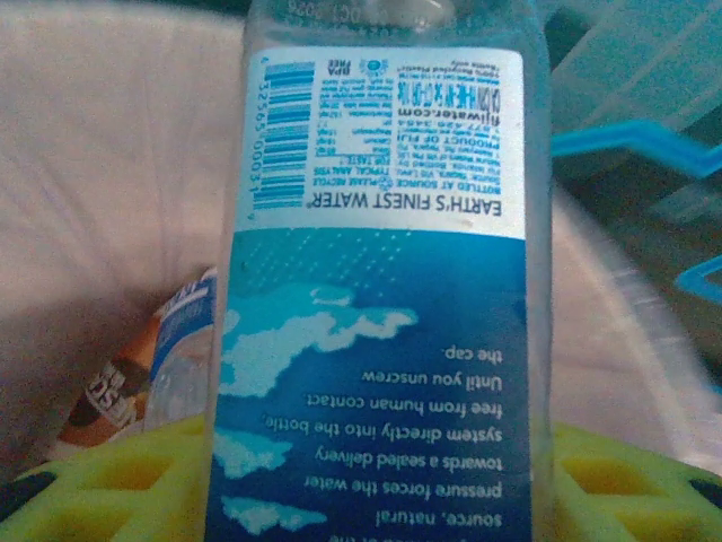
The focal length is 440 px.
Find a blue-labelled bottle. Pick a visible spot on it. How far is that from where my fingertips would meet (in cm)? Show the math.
Where the fingertips would meet: pixel (366, 431), depth ~ 9.3 cm
Blue-labelled bottle: pixel (372, 282), depth ~ 5.4 cm
Forward = object depth - fingertip depth = 5.4 - 9.3 = -3.9 cm
Right of the fingertips ~ 0.0 cm
Down from the fingertips ~ -3.3 cm
Straight-line distance = sqrt(forward**2 + right**2 + down**2) = sqrt((-3.9)**2 + 0.0**2 + (-3.3)**2) = 5.1 cm
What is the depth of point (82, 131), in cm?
14.9
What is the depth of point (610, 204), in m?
0.316
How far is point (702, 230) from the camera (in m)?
0.321
